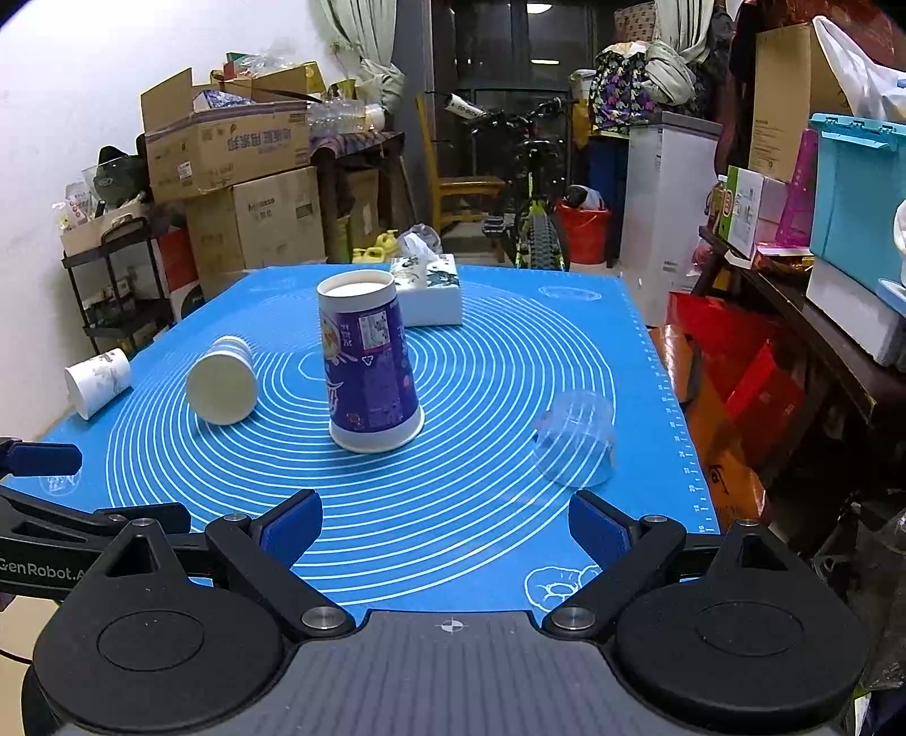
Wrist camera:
- how wide would u say the purple cup located at column 375, row 412 is
Give it in millimeters.
- ~61 mm
- Does the black shelf rack located at column 133, row 231 or the tissue box located at column 435, row 302 sit farther from the camera?
- The black shelf rack
- What's the distance from my viewpoint to the white cup located at column 221, row 386, in millimeters?
- ~328 mm
- How long is the purple cup located at column 375, row 412 please, in millimeters?
- ~137 mm
- What's the z-distance of the purple cup located at column 375, row 412 from the camera, in millimeters?
- ~304 mm
